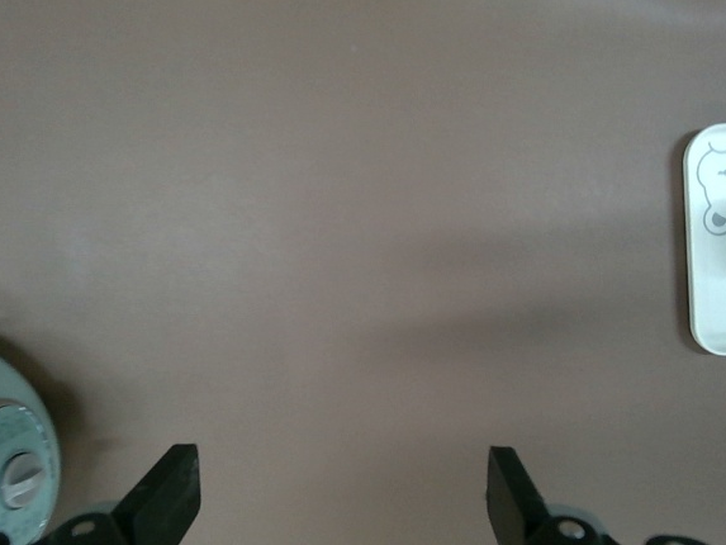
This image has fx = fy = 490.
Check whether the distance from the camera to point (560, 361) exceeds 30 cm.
yes
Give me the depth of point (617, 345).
That's 47.3 cm.
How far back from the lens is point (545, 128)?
45.9 cm or so.
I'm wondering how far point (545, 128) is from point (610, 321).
My estimate is 19.6 cm.
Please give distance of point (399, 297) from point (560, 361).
About 17.1 cm apart.
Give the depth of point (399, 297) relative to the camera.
The camera is 46.3 cm from point (399, 297).
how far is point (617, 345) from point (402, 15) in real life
Just about 37.3 cm.
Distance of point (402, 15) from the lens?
Depth: 45.0 cm.
